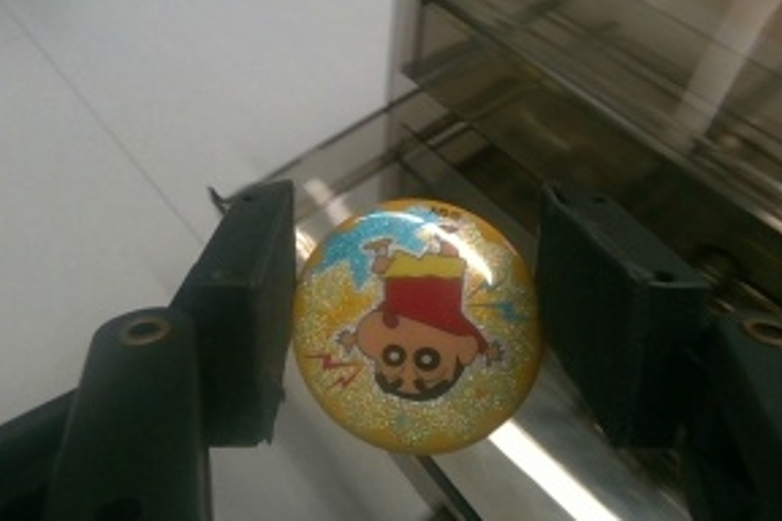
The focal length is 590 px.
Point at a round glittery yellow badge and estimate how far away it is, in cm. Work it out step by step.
Position in the image: (416, 310)
Edge pixels: (418, 202), (418, 451)
Size in the image = 451 − 202 = 249 px
Real size ≈ 3.6 cm
Depth = focal length × real size ÷ size in the image = 590 × 3.6 ÷ 249 = 8.5 cm
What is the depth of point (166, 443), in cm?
5.1
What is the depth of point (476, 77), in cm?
15.6
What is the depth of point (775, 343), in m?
0.064
